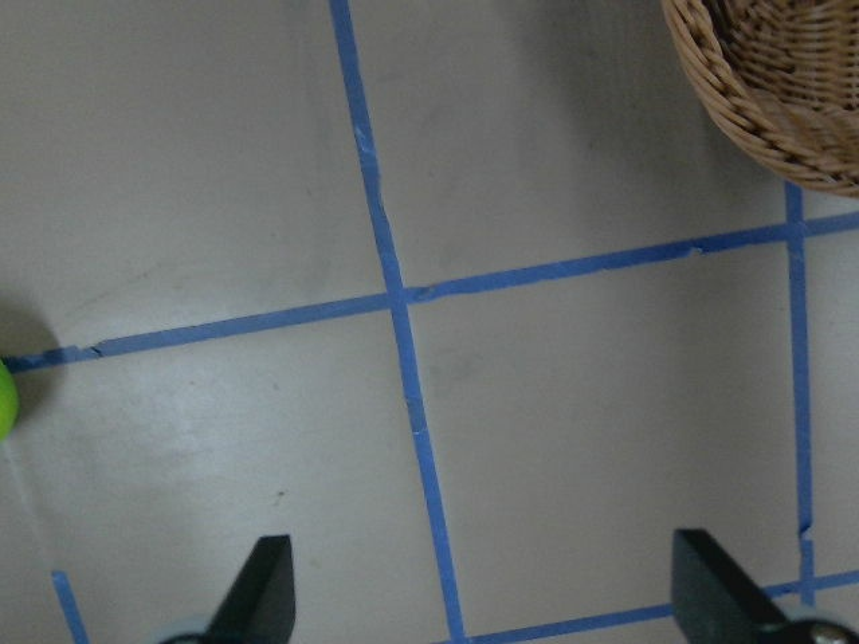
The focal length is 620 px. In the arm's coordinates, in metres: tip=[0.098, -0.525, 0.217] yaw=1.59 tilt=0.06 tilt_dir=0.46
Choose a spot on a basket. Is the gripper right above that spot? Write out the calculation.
Basket: at (771, 66)
Spot straight below the gripper: (442, 358)
Error right in the image ~ 0.180 m
Error up in the image ~ 0.159 m
Image right, in the arm's axes = (cos(yaw), sin(yaw)) = (cos(1.59), sin(1.59)) = (-0.019, 1.000)
Image up, in the arm's axes = (-sin(yaw), cos(yaw)) = (-1.000, -0.019)
Move = error right * image right + error up * image up = 0.180 * (-0.019, 1.000) + 0.159 * (-1.000, -0.019) = (-0.162, 0.177) m
New position = tip + move = (0.098, -0.525) + (-0.162, 0.177) = (-0.064, -0.348) m
Distance to move = sqrt((-0.162)**2 + 0.177**2) = 0.240 m
Lined up (within 0.02 m)? 0.240 >= 0.02, so no
